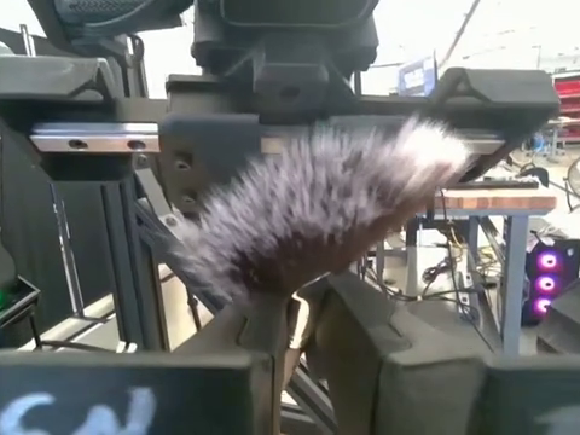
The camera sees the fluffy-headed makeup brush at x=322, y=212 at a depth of 8.4 cm.
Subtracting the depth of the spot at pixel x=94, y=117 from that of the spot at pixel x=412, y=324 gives -5.6 cm.
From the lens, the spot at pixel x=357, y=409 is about 7.3 cm away.
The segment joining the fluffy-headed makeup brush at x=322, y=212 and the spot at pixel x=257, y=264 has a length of 1.8 cm.
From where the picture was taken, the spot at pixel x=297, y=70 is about 12.4 cm away.
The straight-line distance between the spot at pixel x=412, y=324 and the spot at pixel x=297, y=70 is 8.7 cm.
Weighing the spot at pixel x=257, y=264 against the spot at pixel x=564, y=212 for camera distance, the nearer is the spot at pixel x=257, y=264.
